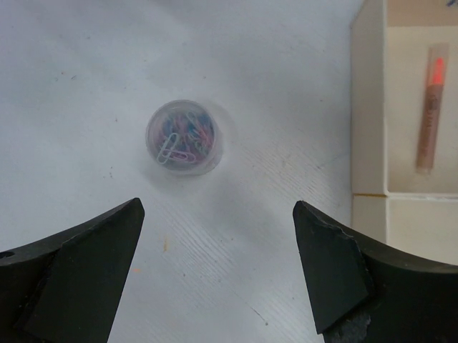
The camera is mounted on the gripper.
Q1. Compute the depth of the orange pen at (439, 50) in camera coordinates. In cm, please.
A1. 25.7 cm

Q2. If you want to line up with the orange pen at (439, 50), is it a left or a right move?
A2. Right

